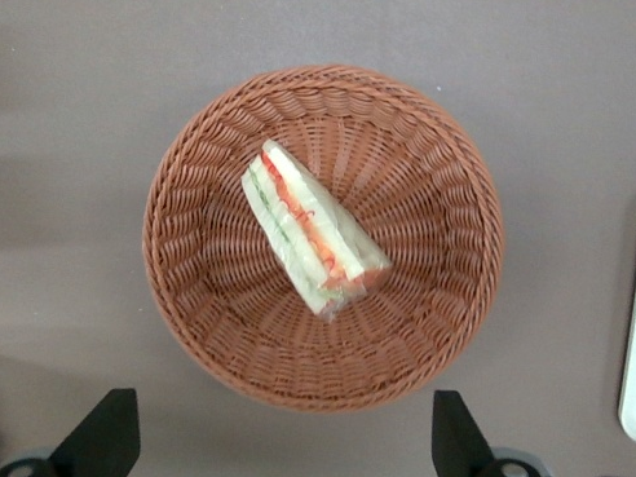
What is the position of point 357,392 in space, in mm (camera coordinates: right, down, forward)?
(35, 136, 444)

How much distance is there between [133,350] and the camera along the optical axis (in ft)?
1.635

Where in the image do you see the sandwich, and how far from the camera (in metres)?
[313,230], 0.354 metres

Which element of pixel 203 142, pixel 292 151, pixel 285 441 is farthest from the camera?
pixel 285 441

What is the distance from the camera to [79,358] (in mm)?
503

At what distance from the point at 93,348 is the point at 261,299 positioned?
182 millimetres

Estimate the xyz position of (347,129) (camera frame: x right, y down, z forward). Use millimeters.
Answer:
(25, -91, 422)

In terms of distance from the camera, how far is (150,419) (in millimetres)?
517

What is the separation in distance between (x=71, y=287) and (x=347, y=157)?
0.292 m

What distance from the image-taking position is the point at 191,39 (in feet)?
1.389

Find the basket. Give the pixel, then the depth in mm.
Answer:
(188, 244), 443 mm

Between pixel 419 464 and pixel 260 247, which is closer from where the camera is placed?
pixel 260 247

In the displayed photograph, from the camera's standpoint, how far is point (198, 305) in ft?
1.470

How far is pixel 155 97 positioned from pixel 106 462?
36.7 cm

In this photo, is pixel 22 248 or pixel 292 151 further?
pixel 22 248

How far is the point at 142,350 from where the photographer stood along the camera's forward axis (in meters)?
0.498

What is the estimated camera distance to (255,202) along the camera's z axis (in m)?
0.402

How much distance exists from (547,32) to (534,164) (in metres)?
0.109

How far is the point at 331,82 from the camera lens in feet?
1.215
